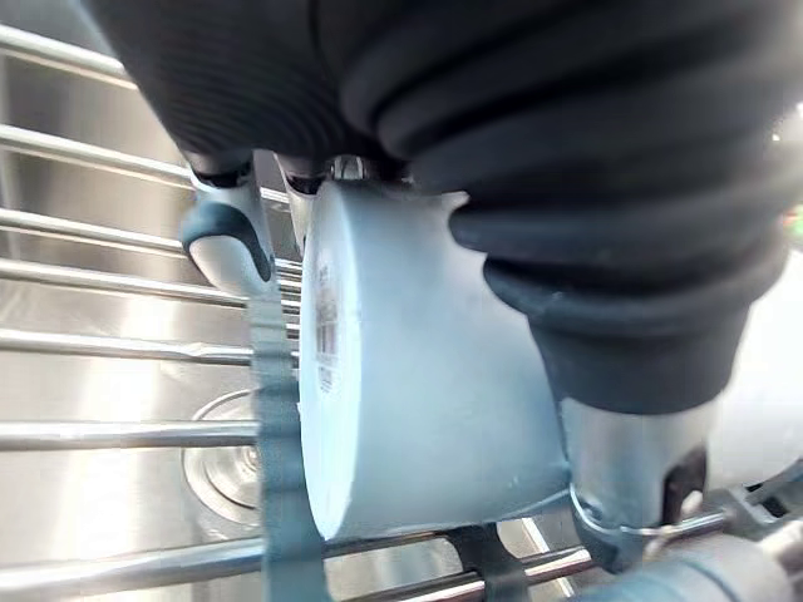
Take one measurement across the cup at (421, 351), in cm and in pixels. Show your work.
Actual span ≈ 8.1 cm
Endpoints: (400, 180), (443, 526)
Span in pixels = √((443 - 400)² + (526 - 180)²) = 349 px
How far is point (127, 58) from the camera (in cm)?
6.3
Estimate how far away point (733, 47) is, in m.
0.04
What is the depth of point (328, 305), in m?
0.09
